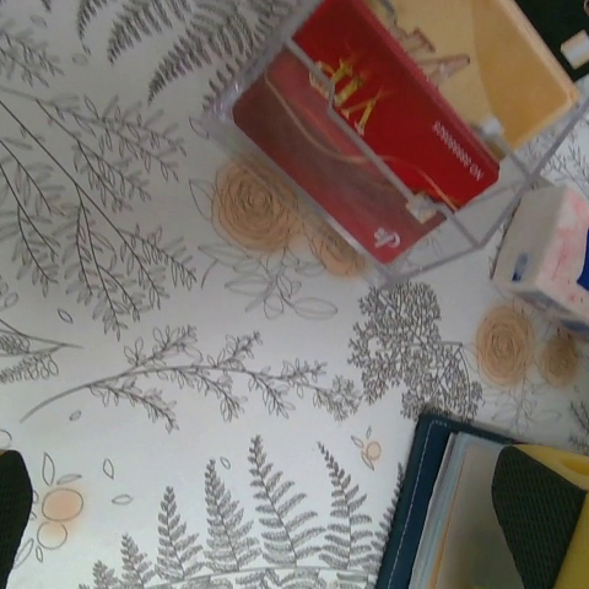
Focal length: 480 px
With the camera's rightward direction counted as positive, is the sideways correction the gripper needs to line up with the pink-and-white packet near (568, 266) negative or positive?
Positive.
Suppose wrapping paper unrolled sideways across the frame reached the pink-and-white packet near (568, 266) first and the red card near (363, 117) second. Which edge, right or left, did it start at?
Right.
